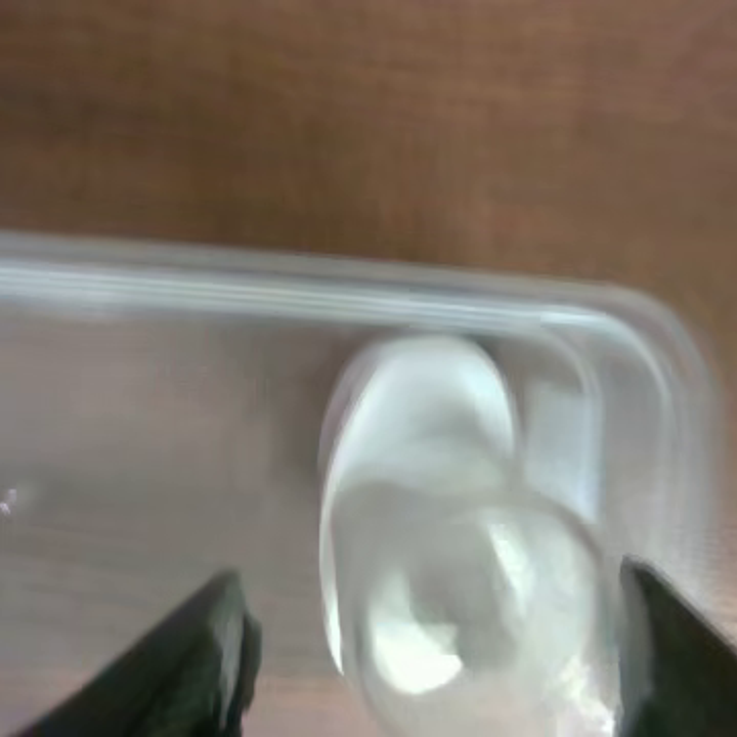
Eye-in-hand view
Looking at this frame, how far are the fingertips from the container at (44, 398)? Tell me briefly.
My estimate: 15.7 cm.
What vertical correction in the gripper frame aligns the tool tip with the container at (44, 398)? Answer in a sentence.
The gripper should go 2.2 cm down.
